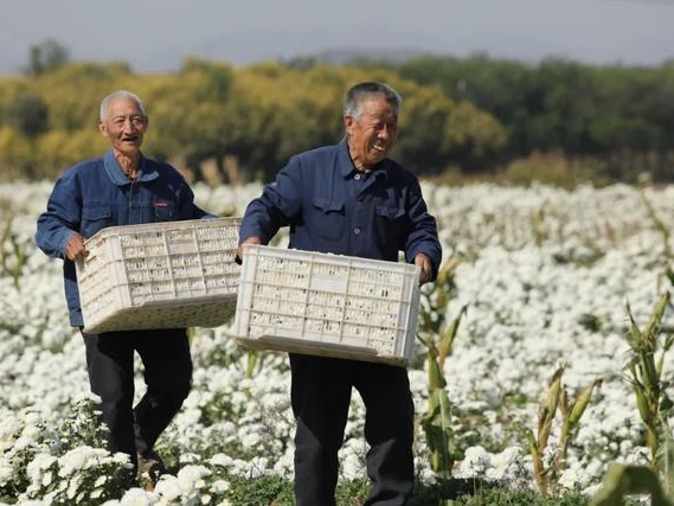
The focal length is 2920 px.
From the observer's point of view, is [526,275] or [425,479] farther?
[526,275]

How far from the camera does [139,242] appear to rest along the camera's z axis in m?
11.0

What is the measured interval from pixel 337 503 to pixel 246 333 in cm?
191

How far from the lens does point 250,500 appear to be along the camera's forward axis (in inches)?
439

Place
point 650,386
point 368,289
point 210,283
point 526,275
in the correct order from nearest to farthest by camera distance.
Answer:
point 368,289 < point 210,283 < point 650,386 < point 526,275

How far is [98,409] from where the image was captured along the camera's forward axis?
1190 centimetres

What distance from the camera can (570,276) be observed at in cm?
2621

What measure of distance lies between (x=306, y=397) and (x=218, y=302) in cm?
109

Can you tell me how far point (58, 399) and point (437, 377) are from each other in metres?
3.03

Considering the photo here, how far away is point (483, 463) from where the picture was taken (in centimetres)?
1285

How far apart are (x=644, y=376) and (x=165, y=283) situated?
3163mm

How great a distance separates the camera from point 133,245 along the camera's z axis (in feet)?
35.9

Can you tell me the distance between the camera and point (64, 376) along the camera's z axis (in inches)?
685

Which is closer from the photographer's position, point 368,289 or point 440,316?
point 368,289

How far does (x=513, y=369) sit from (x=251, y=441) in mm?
4421

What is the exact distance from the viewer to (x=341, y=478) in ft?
40.3

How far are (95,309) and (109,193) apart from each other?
0.79 metres

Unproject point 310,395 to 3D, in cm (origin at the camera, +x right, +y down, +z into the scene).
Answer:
(-9, 50, 1020)

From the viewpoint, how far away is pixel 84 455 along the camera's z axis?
9873mm

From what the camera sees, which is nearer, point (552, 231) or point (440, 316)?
point (440, 316)

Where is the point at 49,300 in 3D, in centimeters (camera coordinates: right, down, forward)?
(-230, 38, 2332)

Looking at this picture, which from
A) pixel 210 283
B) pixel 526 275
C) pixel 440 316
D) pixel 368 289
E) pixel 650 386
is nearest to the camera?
pixel 368 289

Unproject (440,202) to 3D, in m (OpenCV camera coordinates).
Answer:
(1.54, -0.76, 43.75)
